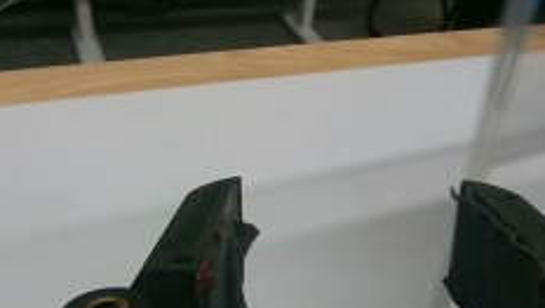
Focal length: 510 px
The nearer to the camera, of pixel column 301, row 163 and pixel column 384, row 22, is pixel column 301, row 163.
From the lens, pixel column 170, row 161 is about 0.29 m away.
The distance between the lens and pixel column 299, row 203 is 0.28 m.
Of the two, pixel column 374, row 24 and pixel column 38, row 29, the one nearest the camera is pixel column 38, row 29.
The camera is separated from pixel column 71, row 59 by 1.63 m.
